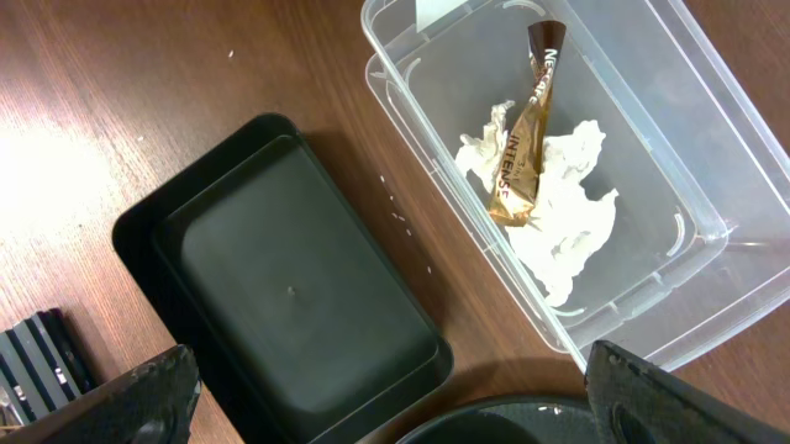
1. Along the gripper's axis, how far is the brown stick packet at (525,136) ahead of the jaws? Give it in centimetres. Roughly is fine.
26 centimeters.
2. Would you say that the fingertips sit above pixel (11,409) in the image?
Yes.
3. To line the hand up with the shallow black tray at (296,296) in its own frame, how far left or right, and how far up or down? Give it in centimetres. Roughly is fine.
Left 9 centimeters, down 15 centimeters.
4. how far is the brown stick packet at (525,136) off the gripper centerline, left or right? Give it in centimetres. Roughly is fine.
Right 11 centimeters.
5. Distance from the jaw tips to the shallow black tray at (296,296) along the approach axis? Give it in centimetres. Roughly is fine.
23 centimeters.
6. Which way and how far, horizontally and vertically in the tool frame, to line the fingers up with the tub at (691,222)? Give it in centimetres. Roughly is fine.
Right 27 centimeters, down 8 centimeters.
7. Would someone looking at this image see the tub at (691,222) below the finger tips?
No.
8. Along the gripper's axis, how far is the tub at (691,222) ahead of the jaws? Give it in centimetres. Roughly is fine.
25 centimeters.
